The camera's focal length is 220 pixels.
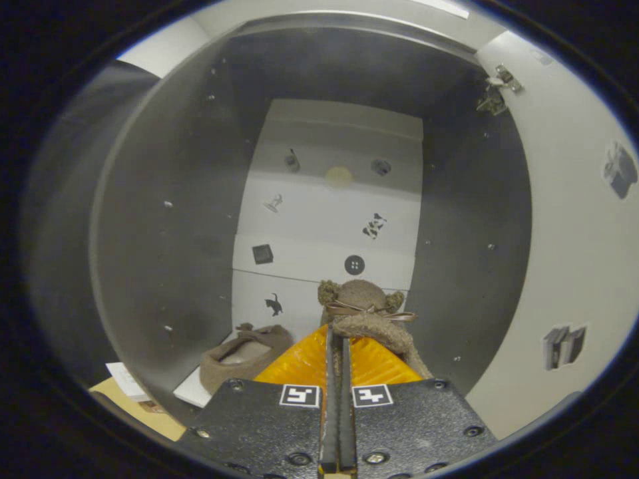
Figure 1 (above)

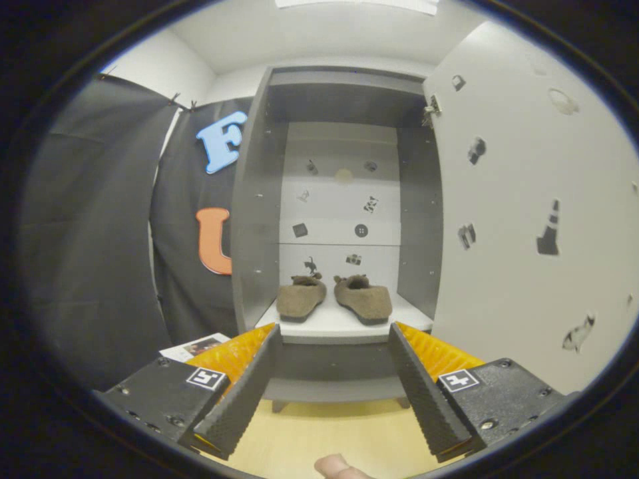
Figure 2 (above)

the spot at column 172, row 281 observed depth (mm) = 796
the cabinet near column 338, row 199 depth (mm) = 616
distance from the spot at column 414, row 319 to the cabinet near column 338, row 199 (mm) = 415
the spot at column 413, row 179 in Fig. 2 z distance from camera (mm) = 502
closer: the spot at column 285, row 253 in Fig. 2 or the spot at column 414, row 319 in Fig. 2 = spot at column 414, row 319 in Fig. 2
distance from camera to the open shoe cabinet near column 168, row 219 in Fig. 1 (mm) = 201
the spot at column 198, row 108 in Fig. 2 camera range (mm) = 855
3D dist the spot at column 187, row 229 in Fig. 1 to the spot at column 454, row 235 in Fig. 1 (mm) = 356
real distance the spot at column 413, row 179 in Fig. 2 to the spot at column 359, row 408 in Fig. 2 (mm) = 715
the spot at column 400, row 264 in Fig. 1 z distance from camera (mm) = 392
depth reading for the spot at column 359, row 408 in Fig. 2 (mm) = 402
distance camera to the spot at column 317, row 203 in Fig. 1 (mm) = 402
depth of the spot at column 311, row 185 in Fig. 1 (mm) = 403
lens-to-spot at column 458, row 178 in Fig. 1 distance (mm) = 261
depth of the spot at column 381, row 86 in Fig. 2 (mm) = 342
